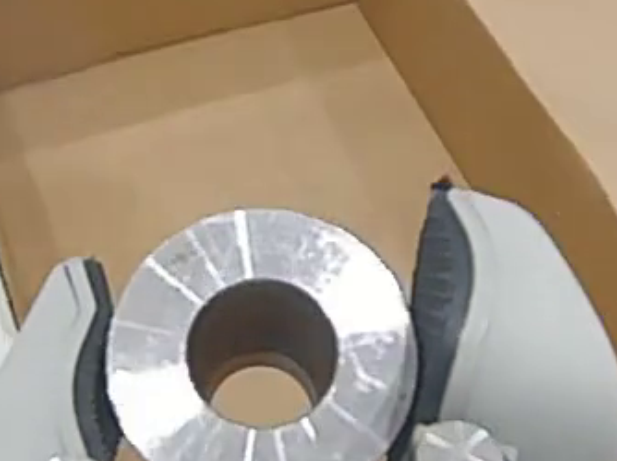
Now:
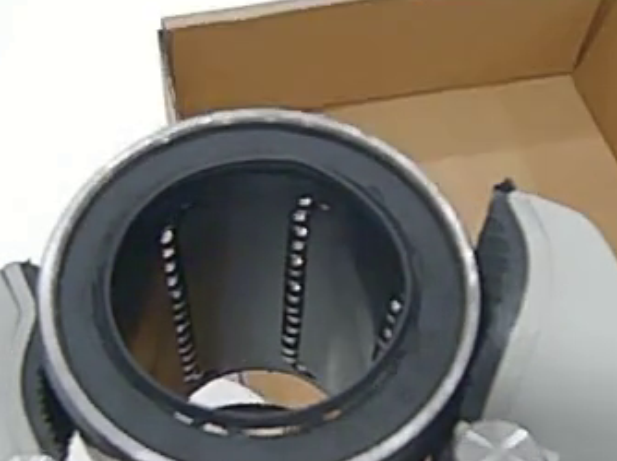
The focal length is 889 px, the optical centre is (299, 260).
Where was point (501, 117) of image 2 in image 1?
[288, 50]
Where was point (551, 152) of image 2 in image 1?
[342, 80]
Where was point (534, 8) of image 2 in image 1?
out of view
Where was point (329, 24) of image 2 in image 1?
out of view
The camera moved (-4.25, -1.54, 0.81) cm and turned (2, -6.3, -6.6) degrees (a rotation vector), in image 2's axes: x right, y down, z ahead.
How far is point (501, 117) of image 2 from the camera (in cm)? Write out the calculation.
In image 1: (288, 50)
Lens distortion: small
Corrected for the turn = (288, 50) rotated by (-2, 6.3, 6.6) degrees = (408, 87)
Disparity in x = 408 - 501 = -93 px
Pixels from centre = 408 - 299 = 109 px
Depth = (focal length * move right - pixels from centre * move ahead) / disparity = (889 * (-4.25) - 109 * 0.81) / (-93) = (-3778.25 - 88.29) / (-93) = -3866.54 / (-93) = 41.6 cm
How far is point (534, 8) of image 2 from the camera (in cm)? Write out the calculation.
In image 1: out of view, so can't triangulate
Depth ≈ 39.6 cm
